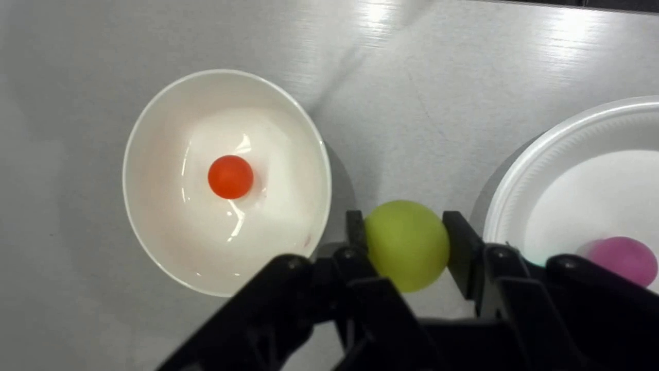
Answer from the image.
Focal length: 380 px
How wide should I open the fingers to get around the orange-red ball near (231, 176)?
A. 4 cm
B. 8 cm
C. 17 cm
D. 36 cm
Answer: A. 4 cm
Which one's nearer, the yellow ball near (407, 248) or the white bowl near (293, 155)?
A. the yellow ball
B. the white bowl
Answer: A. the yellow ball
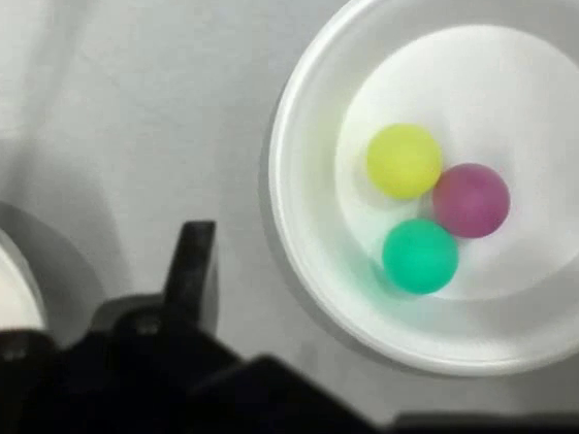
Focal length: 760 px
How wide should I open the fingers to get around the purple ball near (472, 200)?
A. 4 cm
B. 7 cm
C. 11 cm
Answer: A. 4 cm
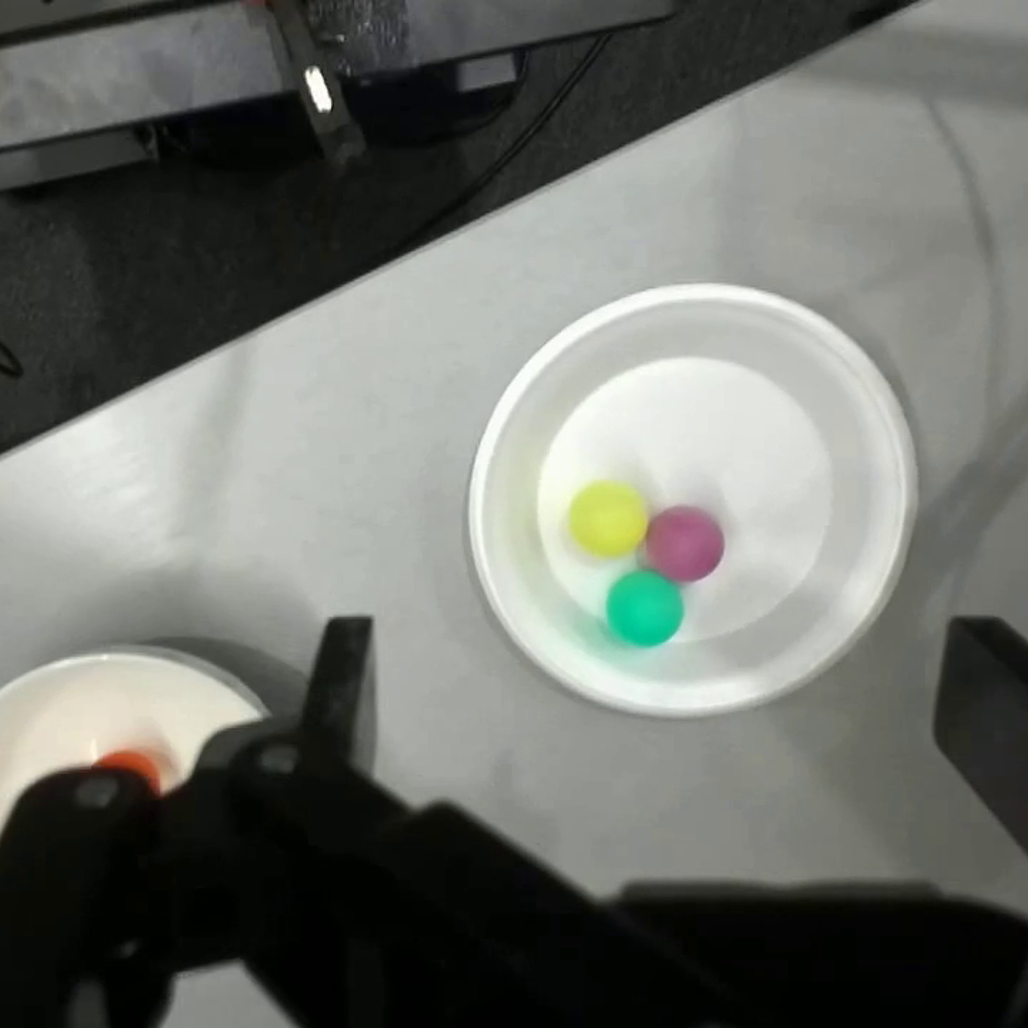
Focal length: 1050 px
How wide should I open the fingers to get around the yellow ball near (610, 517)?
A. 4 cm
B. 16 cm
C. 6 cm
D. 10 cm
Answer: A. 4 cm
